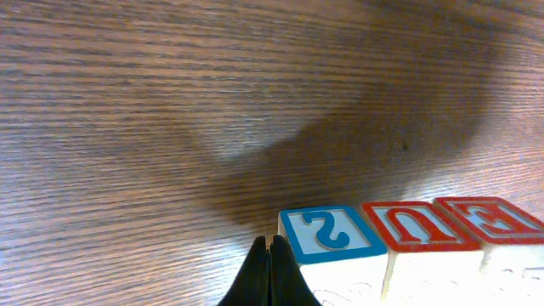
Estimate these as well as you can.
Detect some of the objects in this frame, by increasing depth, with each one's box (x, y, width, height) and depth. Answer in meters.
1. red letter block: [362, 201, 122, 104], 0.084 m
2. red letter block: [435, 197, 109, 108], 0.087 m

